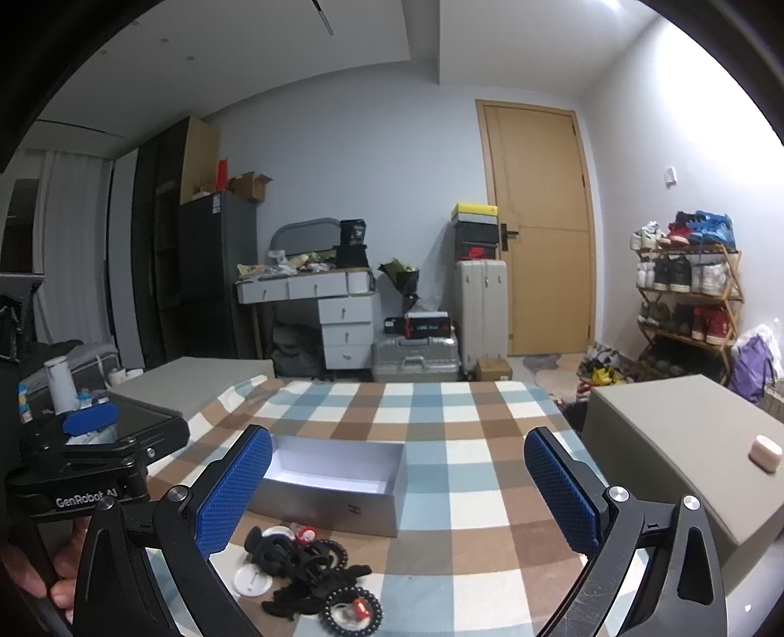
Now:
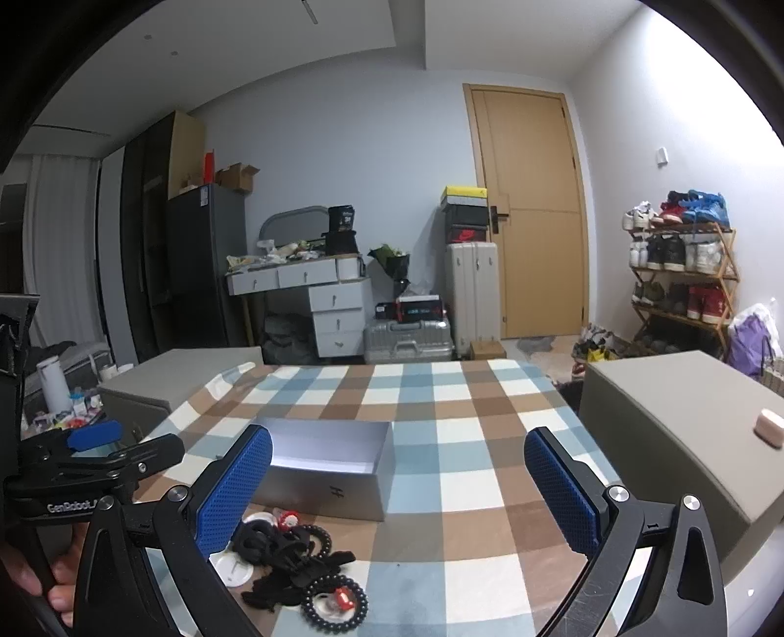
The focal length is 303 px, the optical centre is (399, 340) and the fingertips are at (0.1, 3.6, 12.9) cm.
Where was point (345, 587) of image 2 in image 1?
[361, 598]
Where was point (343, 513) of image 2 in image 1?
[358, 529]
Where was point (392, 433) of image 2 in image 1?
[405, 454]
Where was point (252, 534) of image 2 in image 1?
[272, 548]
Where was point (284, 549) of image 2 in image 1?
[307, 563]
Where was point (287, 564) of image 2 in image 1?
[308, 576]
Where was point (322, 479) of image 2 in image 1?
[337, 497]
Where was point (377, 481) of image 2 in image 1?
[393, 500]
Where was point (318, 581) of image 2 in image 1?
[337, 592]
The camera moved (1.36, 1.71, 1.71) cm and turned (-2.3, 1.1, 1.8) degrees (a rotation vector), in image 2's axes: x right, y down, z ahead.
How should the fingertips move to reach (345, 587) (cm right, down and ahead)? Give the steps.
Same point in image 1: (361, 598)
Lens distortion: too large to triangulate
Depth ≈ 17.2 cm
Right of the camera ≈ -4.2 cm
Down from the camera ≈ 19.0 cm
From the fingertips = (right, down, depth) - fingertips = (-4.2, 19.0, 17.2) - (0.1, 3.6, 12.9) = (-4.3, 15.4, 4.3) cm
Is that point where the fingertips would close? no
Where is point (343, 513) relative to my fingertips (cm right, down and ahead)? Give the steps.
Same point in image 1: (358, 529)
Lens distortion: too large to triangulate
Depth ≈ 26.2 cm
Right of the camera ≈ -5.6 cm
Down from the camera ≈ 17.2 cm
From the fingertips = (right, down, depth) - fingertips = (-5.6, 17.2, 26.2) - (0.1, 3.6, 12.9) = (-5.7, 13.6, 13.3) cm
Is that point where the fingertips would close? no
